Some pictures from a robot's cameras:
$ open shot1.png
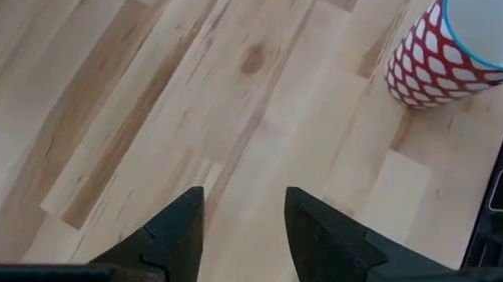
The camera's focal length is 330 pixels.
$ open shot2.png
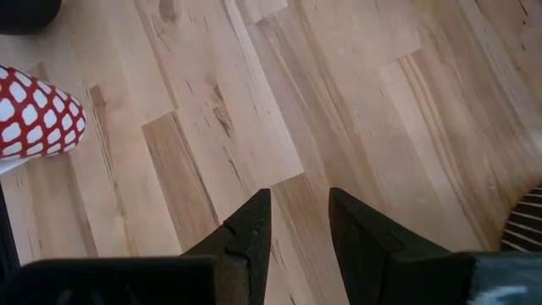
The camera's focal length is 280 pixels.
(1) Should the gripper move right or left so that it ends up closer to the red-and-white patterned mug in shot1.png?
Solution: right
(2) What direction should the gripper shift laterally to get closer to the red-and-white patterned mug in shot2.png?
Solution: left
